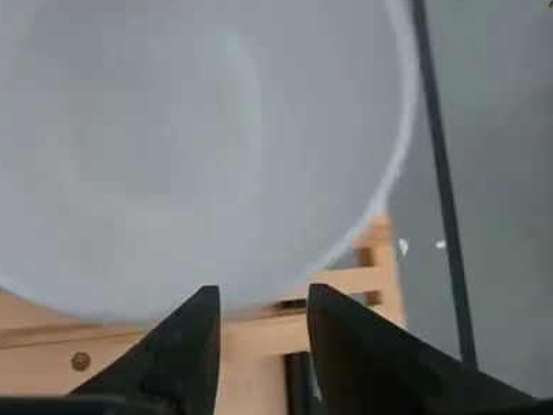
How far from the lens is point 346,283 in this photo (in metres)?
0.281

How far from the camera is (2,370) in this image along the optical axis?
0.616ft

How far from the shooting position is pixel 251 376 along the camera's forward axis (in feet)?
1.349

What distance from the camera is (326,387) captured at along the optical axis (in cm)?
9.3

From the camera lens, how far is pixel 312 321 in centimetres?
10.1

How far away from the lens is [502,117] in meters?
2.003

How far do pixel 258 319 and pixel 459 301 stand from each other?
5.235 feet

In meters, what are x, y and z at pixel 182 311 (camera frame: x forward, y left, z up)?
(0.086, 0.018, -0.020)

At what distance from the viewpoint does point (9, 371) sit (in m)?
0.189

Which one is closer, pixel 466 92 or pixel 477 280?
pixel 477 280

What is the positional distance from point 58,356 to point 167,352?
16.4 cm

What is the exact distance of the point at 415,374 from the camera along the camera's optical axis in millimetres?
65

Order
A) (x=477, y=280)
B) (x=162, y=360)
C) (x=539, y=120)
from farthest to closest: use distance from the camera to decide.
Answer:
(x=539, y=120), (x=477, y=280), (x=162, y=360)

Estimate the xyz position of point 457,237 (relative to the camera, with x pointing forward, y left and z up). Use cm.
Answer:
(174.5, -65.2, -11.3)

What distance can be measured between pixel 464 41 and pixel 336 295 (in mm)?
2155

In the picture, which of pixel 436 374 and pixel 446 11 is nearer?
pixel 436 374

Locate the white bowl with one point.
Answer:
[133,123]

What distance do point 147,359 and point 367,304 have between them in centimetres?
24.7
